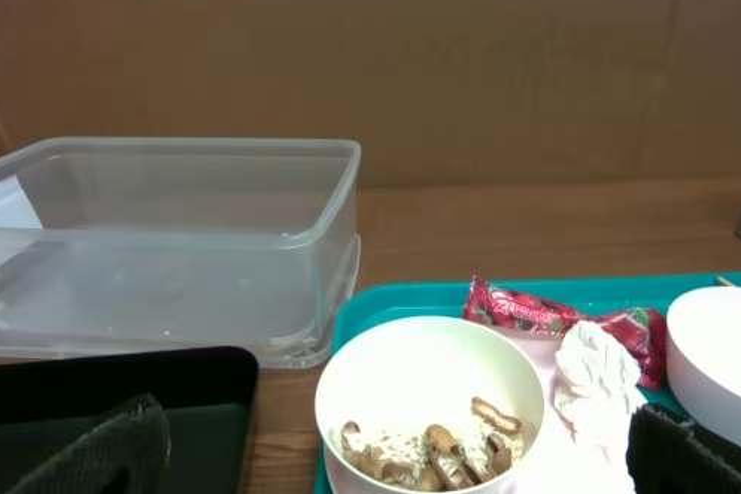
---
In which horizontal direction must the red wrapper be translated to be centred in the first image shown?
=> left
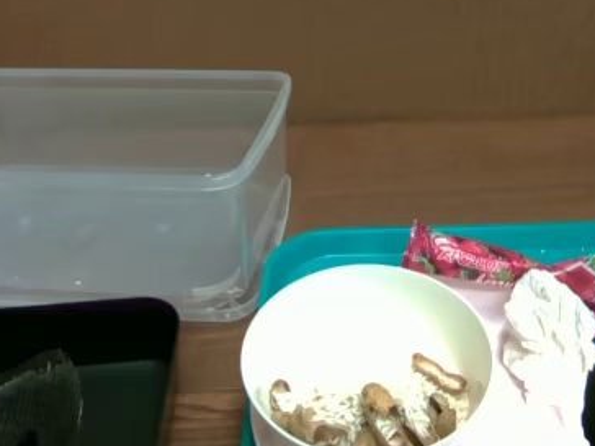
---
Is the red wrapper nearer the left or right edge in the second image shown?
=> right
